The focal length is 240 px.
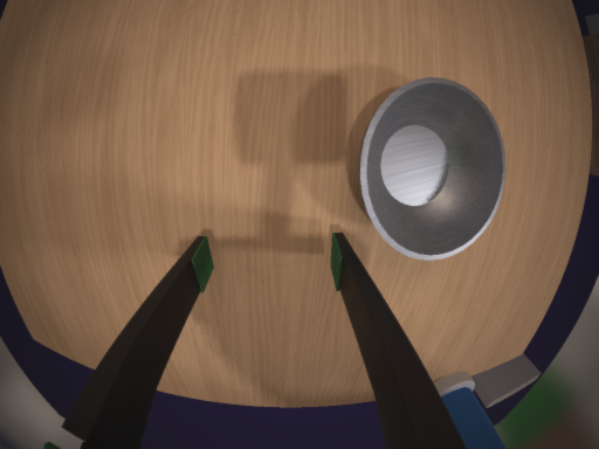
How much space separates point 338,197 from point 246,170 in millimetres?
56

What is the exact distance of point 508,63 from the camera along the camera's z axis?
0.371ft

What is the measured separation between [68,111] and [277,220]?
0.598ft

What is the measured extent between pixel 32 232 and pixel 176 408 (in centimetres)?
218.6

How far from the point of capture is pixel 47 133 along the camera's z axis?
4.32 inches

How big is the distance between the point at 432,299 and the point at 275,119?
6.94 inches

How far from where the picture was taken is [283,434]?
161.7 centimetres

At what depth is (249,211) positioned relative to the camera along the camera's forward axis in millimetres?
141

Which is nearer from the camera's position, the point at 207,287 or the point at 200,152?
the point at 200,152

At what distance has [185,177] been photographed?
132mm

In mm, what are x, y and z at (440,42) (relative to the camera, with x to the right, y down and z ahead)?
(95, -122, 111)

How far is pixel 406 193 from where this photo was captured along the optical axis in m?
0.139

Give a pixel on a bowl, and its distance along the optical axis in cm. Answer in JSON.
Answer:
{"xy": [432, 168], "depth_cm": 13.5}

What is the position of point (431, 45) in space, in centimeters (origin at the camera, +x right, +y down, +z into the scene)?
(8.6, -11.8, 11.2)

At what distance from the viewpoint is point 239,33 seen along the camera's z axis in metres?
0.108

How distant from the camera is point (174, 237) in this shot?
0.144 metres

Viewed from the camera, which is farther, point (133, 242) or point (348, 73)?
point (133, 242)
